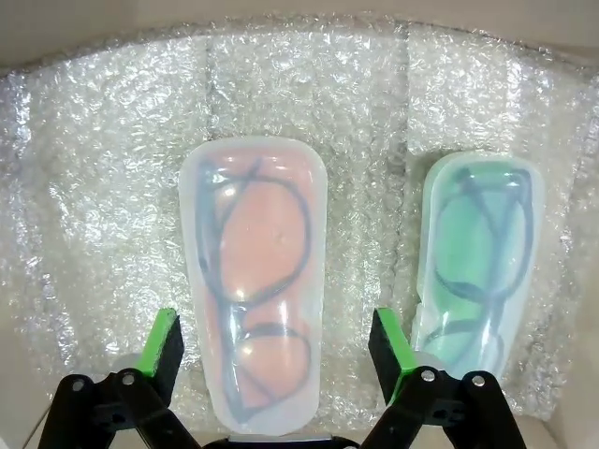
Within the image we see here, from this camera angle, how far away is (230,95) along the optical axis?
0.466 ft

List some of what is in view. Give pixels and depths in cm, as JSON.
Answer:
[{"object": "mint-green case", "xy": [478, 252], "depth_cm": 14.8}, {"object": "pinkish case", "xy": [253, 280], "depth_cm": 17.3}]

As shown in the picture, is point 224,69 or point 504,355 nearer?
point 224,69

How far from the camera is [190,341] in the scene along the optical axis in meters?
0.185

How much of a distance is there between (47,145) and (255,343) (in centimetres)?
16.4

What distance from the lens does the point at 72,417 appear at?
0.219ft

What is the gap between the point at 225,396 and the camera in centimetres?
19.9

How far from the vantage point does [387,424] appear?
75 millimetres

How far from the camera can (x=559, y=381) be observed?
0.551 feet

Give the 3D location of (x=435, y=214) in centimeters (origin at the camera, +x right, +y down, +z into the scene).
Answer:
(6.1, -0.7, 14.4)

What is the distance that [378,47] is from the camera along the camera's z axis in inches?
5.35

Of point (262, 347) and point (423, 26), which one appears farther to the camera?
point (262, 347)

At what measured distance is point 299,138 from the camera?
15.0cm

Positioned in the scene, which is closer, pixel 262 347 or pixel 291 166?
pixel 291 166

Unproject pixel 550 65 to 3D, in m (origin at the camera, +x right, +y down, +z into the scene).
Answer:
(0.138, -0.091, 0.132)

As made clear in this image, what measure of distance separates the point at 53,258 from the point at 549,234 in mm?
296

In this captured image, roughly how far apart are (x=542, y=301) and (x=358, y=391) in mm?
134

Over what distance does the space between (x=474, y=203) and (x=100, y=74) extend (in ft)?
0.621
